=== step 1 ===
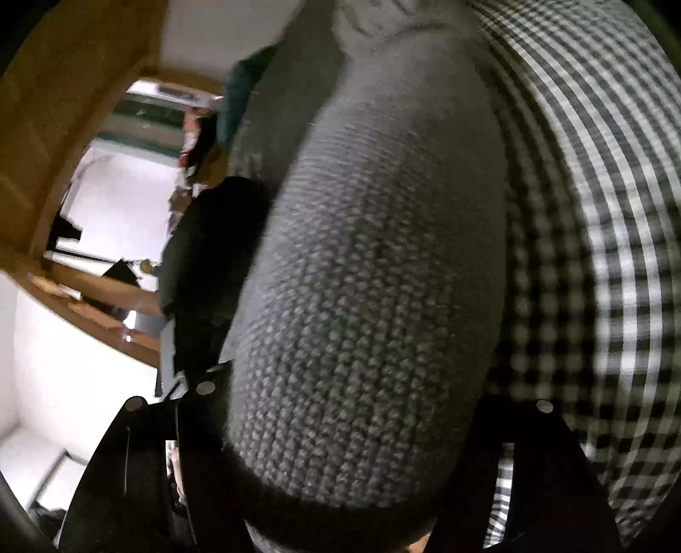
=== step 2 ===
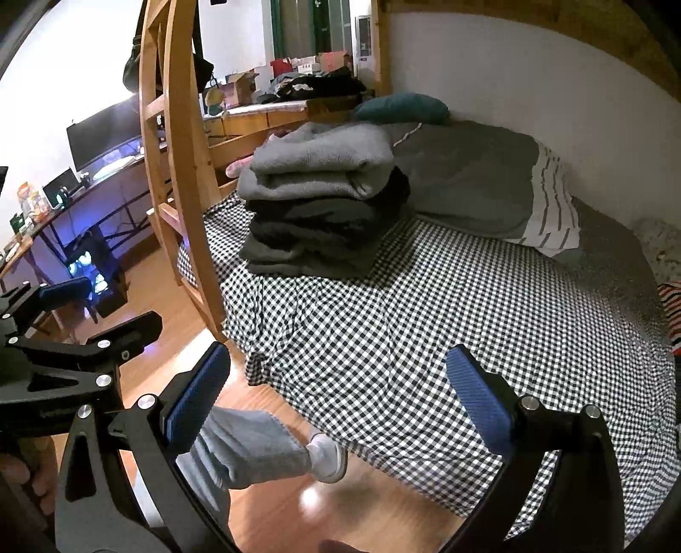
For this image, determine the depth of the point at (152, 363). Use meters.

0.847

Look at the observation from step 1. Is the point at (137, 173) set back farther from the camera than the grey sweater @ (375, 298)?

Yes

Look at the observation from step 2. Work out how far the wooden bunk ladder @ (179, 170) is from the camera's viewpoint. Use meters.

0.350

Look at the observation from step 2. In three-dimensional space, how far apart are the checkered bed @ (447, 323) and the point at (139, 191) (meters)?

1.773

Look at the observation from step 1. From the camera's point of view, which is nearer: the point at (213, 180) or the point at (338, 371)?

point at (338, 371)

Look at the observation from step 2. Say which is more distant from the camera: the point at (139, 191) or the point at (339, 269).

point at (139, 191)

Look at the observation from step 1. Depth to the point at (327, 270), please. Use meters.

0.072

